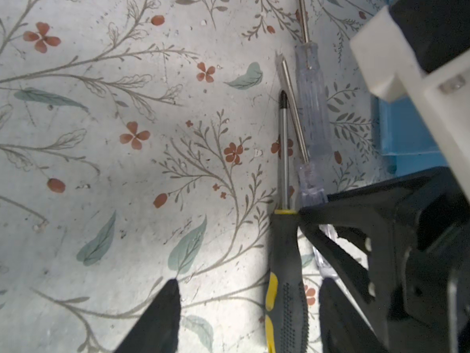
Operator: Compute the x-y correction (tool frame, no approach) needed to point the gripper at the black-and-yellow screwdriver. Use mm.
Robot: right: 22, then down: 61
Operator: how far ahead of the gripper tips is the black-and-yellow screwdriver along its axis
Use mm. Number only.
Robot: 29
